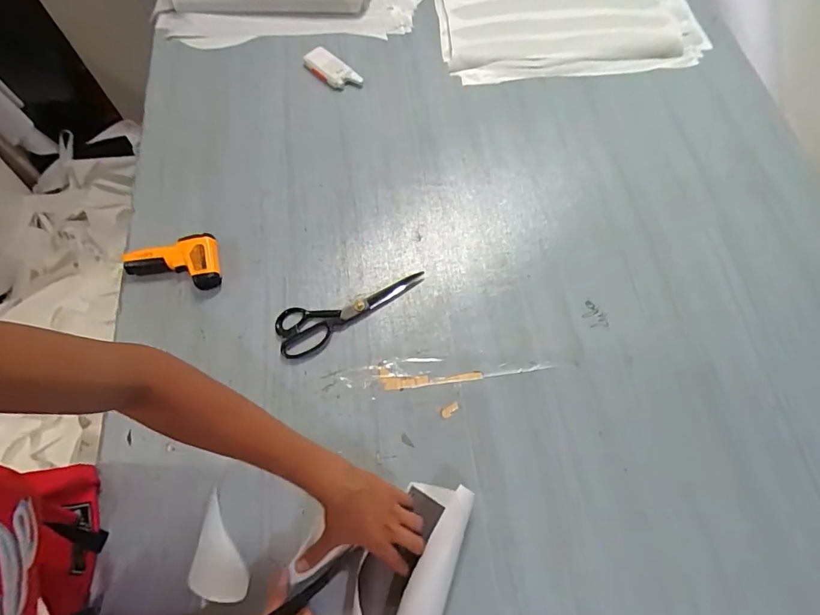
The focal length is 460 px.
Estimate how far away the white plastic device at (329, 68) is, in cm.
93.9
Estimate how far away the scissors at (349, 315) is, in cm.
73.0
